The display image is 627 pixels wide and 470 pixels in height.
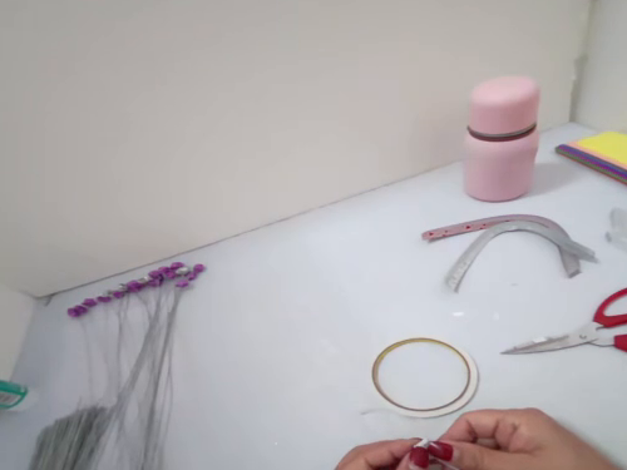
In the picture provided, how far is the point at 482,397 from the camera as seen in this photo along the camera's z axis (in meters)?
0.282

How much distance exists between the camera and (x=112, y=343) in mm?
439

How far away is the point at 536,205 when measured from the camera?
436 millimetres

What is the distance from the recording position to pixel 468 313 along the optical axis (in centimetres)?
35.3

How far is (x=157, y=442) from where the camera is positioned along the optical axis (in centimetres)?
32.9

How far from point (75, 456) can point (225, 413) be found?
0.138 metres

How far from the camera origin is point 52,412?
0.384 m

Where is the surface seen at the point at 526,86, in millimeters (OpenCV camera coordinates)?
(203, -186, 370)

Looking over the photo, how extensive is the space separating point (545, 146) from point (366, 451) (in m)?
0.541

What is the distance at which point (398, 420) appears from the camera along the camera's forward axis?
287 millimetres

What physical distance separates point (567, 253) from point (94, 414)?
50.3cm

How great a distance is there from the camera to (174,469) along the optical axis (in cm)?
30.5

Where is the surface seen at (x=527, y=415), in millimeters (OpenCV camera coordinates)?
(133, 149, 217)

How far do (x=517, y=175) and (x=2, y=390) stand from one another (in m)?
0.597

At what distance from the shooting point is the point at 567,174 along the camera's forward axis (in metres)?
0.467

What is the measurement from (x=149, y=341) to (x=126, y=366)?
0.123 ft

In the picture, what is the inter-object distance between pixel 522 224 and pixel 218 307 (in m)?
0.361

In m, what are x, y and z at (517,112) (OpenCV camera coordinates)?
(0.201, -0.158, 0.380)
